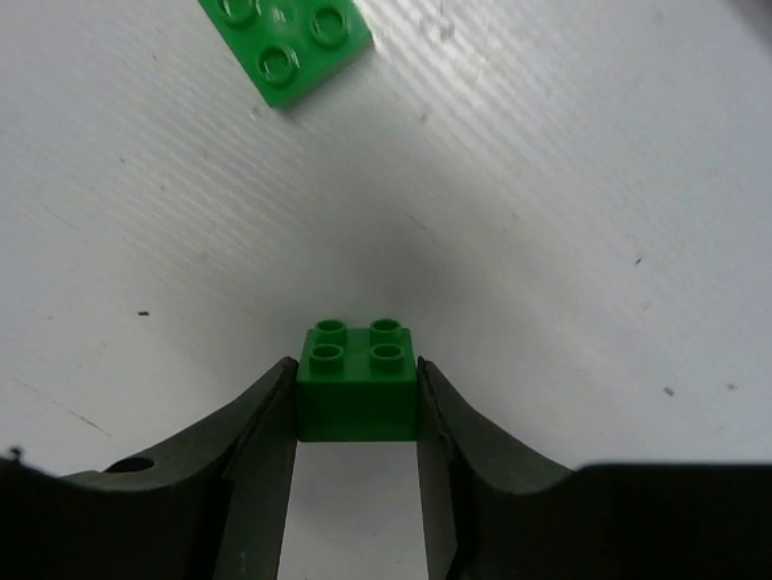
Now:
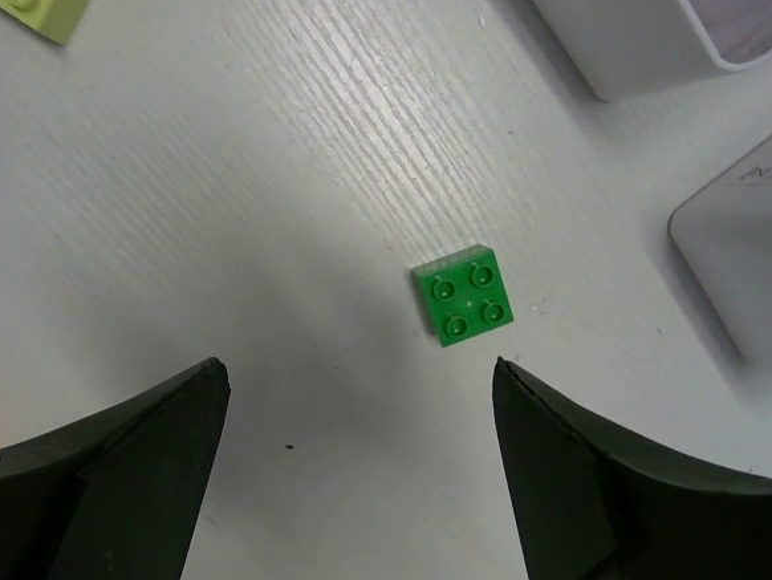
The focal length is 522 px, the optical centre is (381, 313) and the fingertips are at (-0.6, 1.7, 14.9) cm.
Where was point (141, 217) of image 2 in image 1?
out of view
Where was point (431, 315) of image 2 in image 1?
[235, 59]
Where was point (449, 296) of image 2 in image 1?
[250, 13]
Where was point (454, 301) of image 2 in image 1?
[260, 20]
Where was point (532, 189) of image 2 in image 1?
out of view
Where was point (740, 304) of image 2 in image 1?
out of view
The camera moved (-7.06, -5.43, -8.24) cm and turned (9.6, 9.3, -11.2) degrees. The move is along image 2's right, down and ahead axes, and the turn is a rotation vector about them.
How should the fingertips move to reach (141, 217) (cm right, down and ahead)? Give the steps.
Match in image 1: out of view, so can't triangulate
Estimated depth ≈ 20.6 cm
Right of the camera = (x - centre x) * depth / focal length = (141 - 381) * 20.6 / 522 = -9.5 cm
Down from the camera = (y - centre y) * depth / focal length = (217 - 313) * 20.6 / 522 = -3.8 cm
Offset = (right, down, depth) - fingertips = (-9.5, -3.8, 20.6) - (-0.6, 1.7, 14.9) = (-8.9, -5.5, 5.7) cm
Would the fingertips close on that exact spot? no
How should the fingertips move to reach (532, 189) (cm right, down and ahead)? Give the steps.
Match in image 1: out of view, so can't triangulate
Estimated depth ≈ 21.9 cm
Right of the camera = (x - centre x) * depth / focal length = (532 - 381) * 21.9 / 522 = 6.3 cm
Down from the camera = (y - centre y) * depth / focal length = (189 - 313) * 21.9 / 522 = -5.2 cm
Offset = (right, down, depth) - fingertips = (6.3, -5.2, 21.9) - (-0.6, 1.7, 14.9) = (6.9, -6.9, 7.0) cm
Would the fingertips close on that exact spot? no
